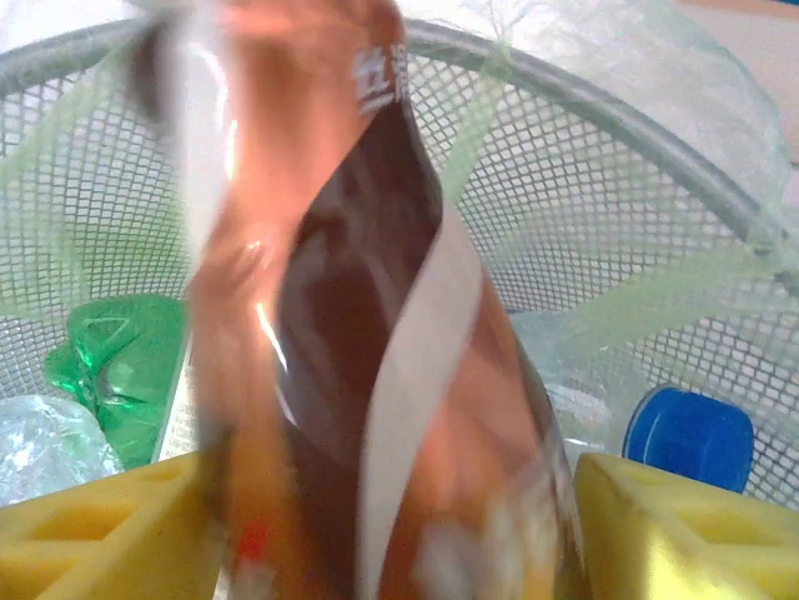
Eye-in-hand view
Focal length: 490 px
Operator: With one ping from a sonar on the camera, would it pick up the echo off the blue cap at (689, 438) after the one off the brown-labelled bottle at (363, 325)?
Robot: Yes
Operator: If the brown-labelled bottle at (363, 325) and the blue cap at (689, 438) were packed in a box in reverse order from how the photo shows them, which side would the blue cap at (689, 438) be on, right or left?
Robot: Left
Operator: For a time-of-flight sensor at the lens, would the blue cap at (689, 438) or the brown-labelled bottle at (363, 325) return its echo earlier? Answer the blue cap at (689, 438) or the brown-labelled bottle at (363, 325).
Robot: The brown-labelled bottle
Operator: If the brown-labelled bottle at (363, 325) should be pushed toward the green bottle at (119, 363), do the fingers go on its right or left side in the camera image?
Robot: Right
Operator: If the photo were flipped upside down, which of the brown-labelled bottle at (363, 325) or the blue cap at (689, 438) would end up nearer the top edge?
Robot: The blue cap
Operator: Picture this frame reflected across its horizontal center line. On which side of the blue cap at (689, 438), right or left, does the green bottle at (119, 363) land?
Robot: Left
